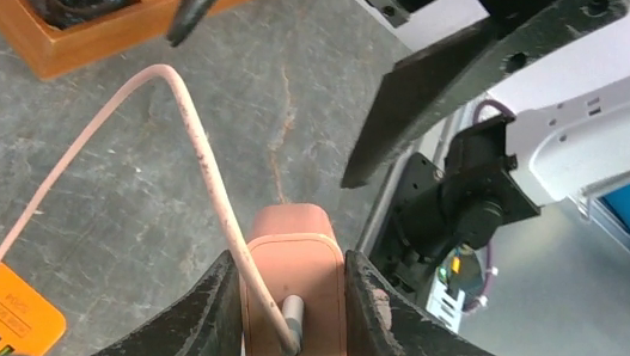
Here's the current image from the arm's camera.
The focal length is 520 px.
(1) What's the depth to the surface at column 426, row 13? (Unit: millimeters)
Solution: It's 690mm away.
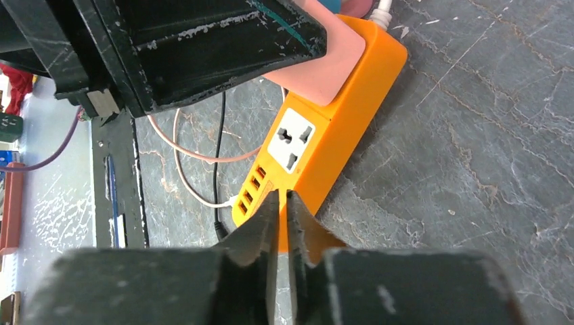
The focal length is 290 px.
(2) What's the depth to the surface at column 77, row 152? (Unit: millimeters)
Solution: It's 506mm away.
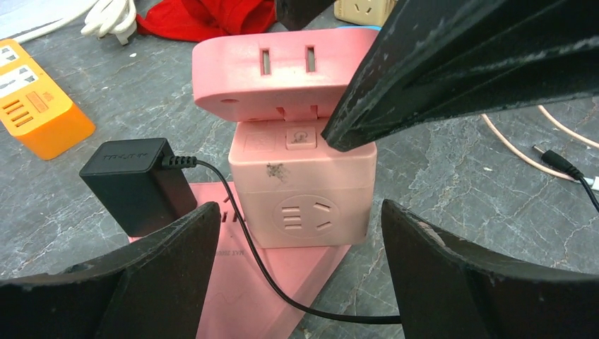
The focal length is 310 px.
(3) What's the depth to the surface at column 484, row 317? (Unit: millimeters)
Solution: It's 66mm away.
